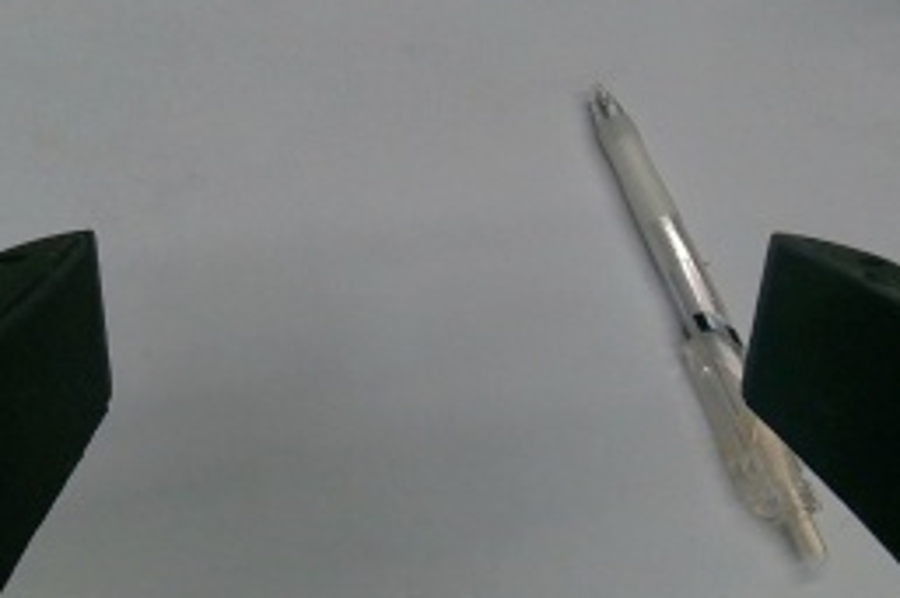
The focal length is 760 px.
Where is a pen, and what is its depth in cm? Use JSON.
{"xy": [681, 302], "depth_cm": 21.4}
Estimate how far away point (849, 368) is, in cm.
8.7
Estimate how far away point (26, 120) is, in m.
0.22
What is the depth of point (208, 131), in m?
0.23
